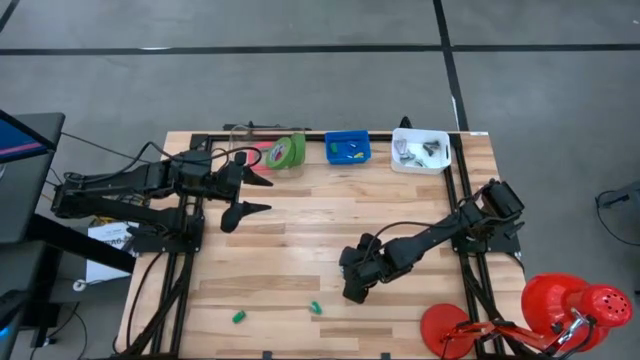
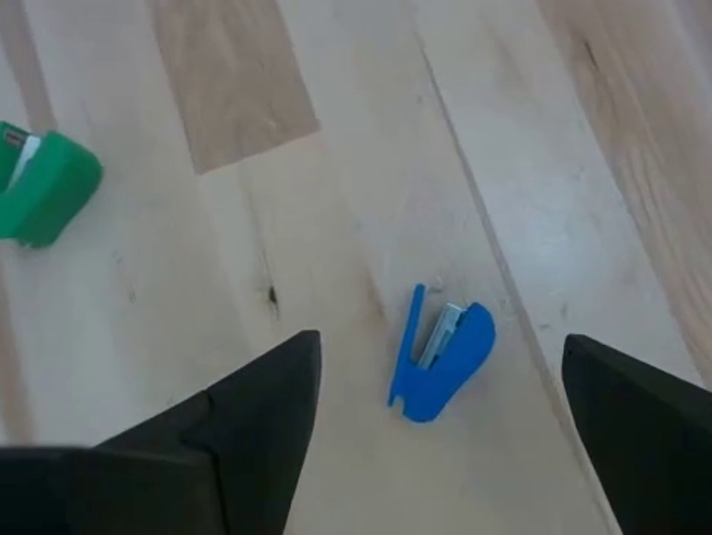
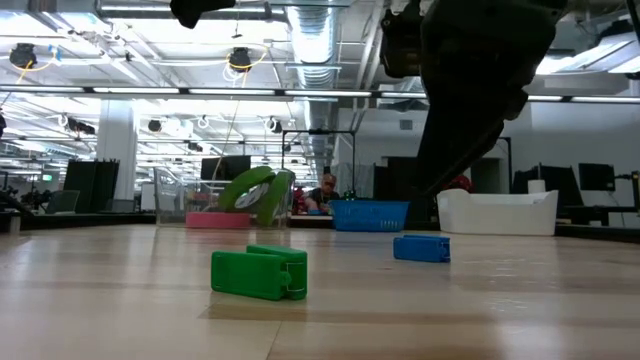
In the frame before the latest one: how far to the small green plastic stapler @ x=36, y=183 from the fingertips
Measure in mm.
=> approx. 143 millimeters
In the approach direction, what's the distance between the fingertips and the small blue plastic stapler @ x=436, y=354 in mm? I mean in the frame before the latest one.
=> approx. 29 millimeters
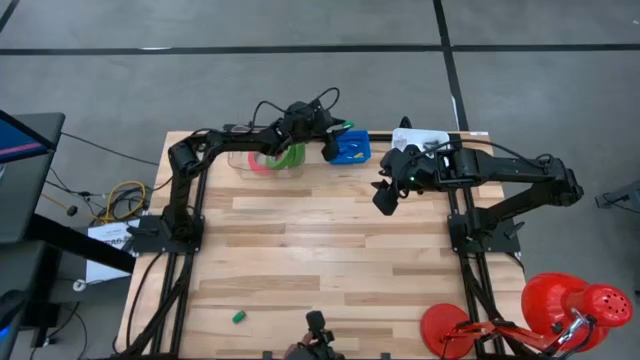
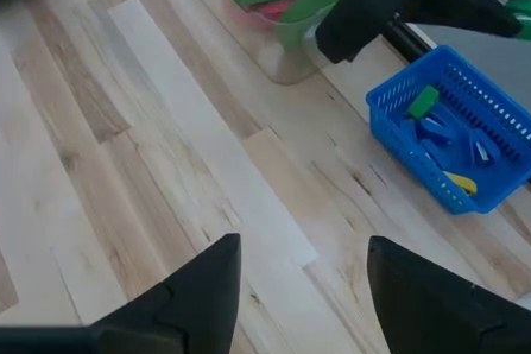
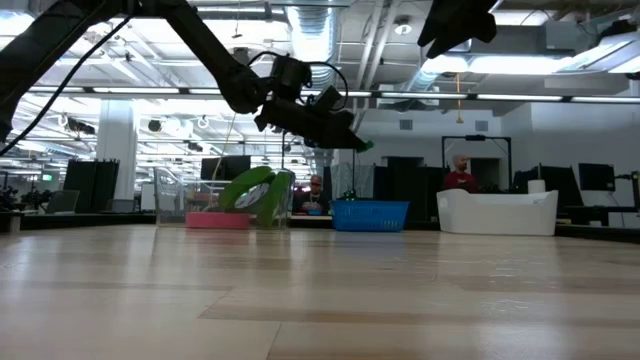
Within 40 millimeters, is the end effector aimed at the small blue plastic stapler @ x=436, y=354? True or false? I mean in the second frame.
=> true
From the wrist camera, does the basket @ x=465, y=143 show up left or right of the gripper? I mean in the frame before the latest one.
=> right
